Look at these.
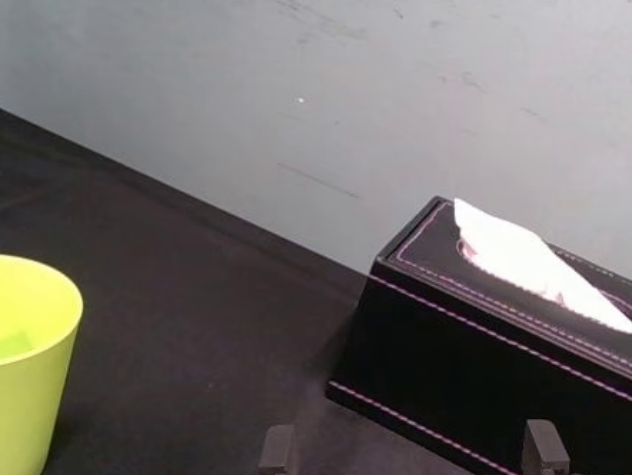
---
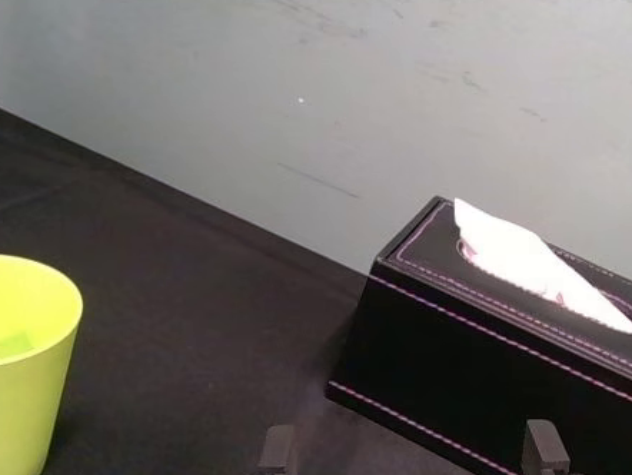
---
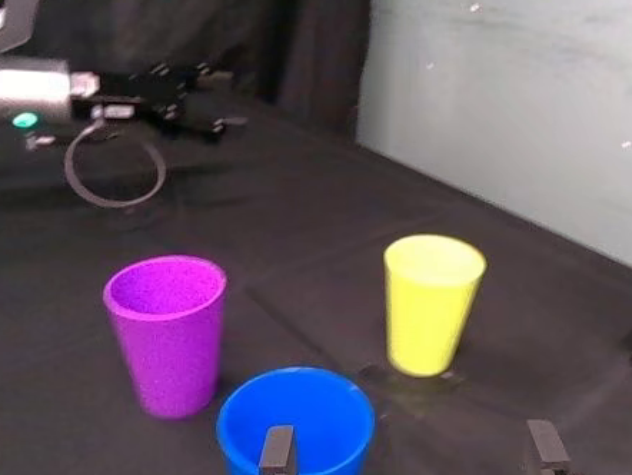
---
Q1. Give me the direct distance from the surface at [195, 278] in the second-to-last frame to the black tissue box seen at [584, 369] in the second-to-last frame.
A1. About 10.0 in

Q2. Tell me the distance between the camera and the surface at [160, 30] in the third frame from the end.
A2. About 30.0 in

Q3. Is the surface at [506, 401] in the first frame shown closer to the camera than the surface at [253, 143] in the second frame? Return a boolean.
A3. True

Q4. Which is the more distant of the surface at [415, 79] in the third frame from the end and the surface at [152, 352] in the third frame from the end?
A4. The surface at [415, 79] in the third frame from the end

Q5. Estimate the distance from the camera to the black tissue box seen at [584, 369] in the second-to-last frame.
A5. About 9.7 in

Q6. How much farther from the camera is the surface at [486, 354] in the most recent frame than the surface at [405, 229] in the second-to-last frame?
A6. 3.5 in

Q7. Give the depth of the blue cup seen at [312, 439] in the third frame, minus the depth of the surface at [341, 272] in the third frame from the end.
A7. -6.8 in

